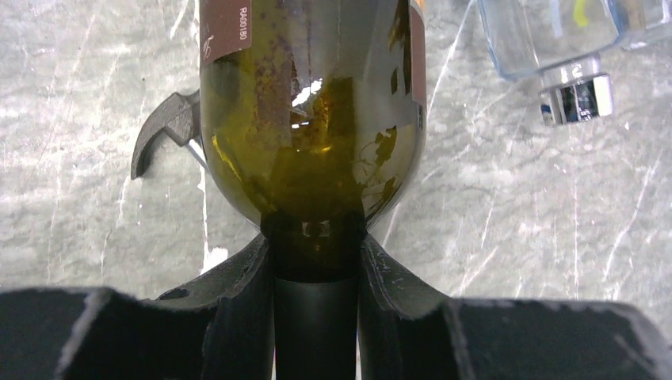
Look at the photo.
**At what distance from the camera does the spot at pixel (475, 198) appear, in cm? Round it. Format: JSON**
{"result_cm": 25}

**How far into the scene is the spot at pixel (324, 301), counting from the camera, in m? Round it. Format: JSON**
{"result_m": 0.10}

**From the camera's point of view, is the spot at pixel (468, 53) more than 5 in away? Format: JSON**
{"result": true}

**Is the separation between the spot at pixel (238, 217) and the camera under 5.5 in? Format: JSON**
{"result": false}

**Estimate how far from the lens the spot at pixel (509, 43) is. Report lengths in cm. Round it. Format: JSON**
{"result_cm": 19}

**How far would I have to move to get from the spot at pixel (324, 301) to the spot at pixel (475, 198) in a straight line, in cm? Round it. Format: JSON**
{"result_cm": 18}

